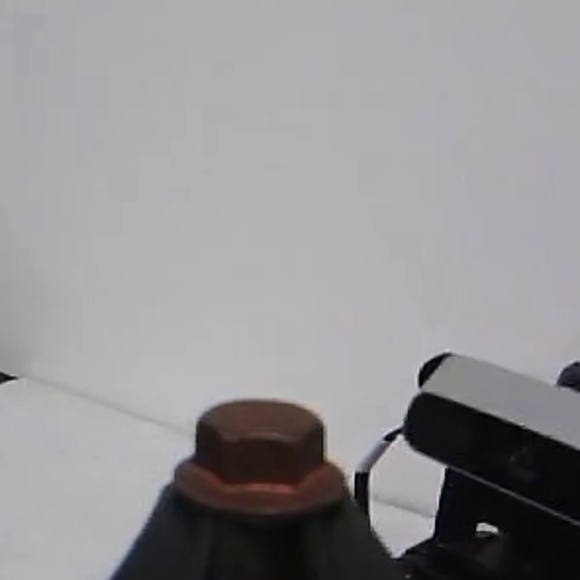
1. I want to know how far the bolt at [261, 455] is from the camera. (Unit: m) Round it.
0.11
